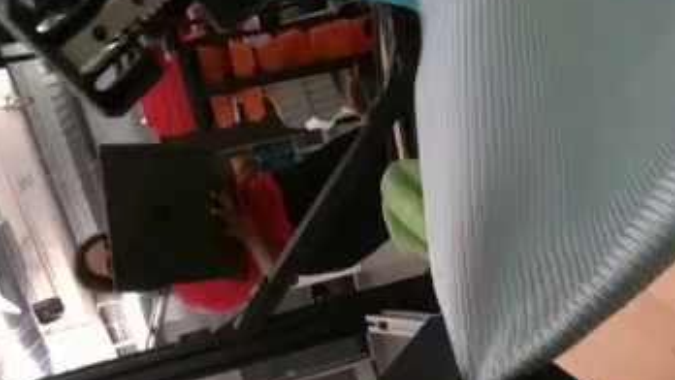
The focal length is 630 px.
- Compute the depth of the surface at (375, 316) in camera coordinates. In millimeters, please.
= 644
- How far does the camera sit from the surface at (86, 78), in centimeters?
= 24.4
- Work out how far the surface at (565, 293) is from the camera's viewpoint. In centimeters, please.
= 7.8
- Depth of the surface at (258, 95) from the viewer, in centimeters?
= 279.0
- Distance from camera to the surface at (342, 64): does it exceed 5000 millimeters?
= no
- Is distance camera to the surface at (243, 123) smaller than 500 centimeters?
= yes
